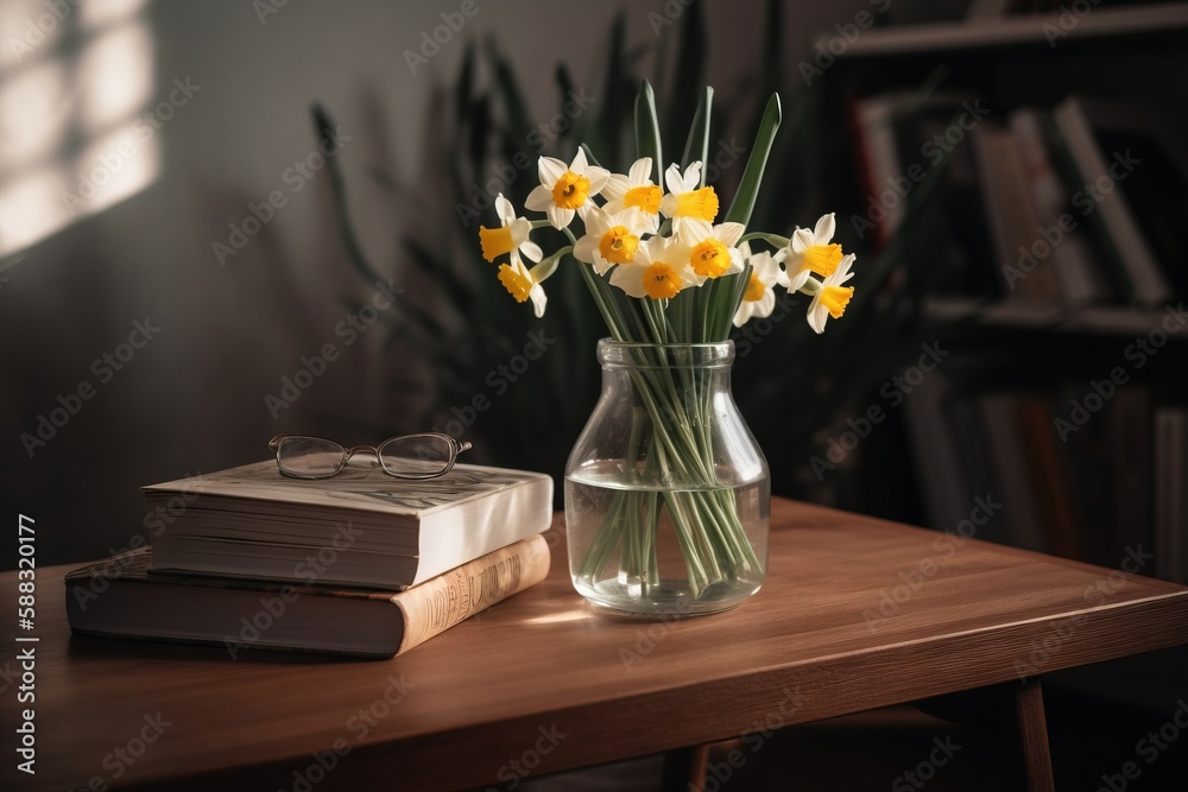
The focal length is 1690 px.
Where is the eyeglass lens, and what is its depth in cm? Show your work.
Position in the image: (417, 455)
Endpoints: (379, 457), (453, 452)
Apparent size = √((453 - 379)² + (457 - 452)²) = 74 px
Real size ≈ 5.2 cm
Depth = focal length × real size / apparent size = 1690 × 5.2 / 74 = 118.8 cm
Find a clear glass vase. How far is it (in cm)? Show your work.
Position in the image: (668, 486)
Endpoints: (663, 346), (670, 612)
Apparent size = √((670 - 663)² + (612 - 346)²) = 266 px
Real size ≈ 17.7 cm
Depth = focal length × real size / apparent size = 1690 × 17.7 / 266 = 112.5 cm
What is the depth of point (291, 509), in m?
1.069
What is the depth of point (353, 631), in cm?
104.7
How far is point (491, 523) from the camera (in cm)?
114.8
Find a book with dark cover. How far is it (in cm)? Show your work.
Position in the image: (290, 606)
Endpoints: (69, 613), (547, 574)
Apparent size = √((547 - 69)² + (613 - 574)²) = 480 px
Real size ≈ 30.3 cm
Depth = focal length × real size / apparent size = 1690 × 30.3 / 480 = 106.7 cm
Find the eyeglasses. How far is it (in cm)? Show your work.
Position in the image: (387, 456)
Endpoints: (269, 447), (468, 447)
Apparent size = 468 - 269 = 199 px
Real size ≈ 14.1 cm
Depth = focal length × real size / apparent size = 1690 × 14.1 / 199 = 119.7 cm
